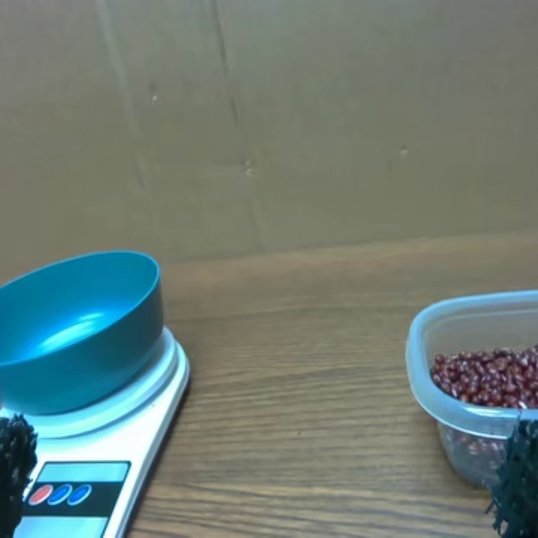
Q: How much space is there between your fingertips and the white scale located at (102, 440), in centimeters? Roughly is fine.
A: 29
